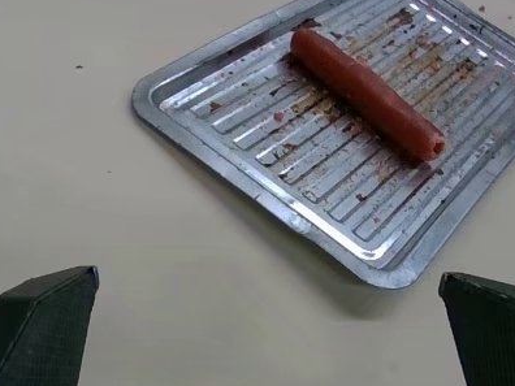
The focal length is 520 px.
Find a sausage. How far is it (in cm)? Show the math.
Pixel: (368, 92)
Endpoints: (293, 33), (438, 155)
Span in the image = √((438 - 293)² + (155 - 33)²) = 189 px
Physical span ≈ 9.6 cm
Depth = focal length · physical span / span in the image = 520 · 9.6 / 189 = 26.4 cm
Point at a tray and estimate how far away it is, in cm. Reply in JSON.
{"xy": [249, 103], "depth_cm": 24.2}
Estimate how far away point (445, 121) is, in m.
0.268
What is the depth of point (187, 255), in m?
0.186
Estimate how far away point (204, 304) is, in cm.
17.6
